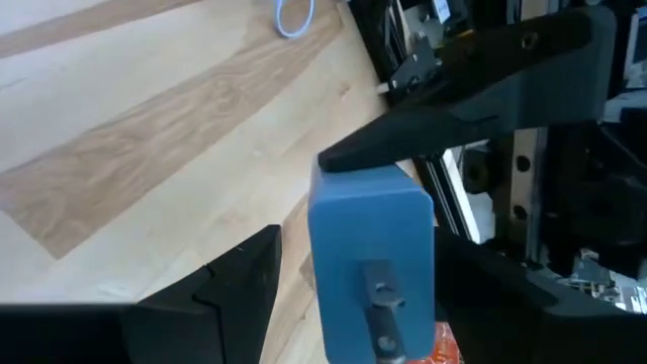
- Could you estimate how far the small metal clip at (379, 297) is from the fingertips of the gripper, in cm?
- About 4.1 cm.
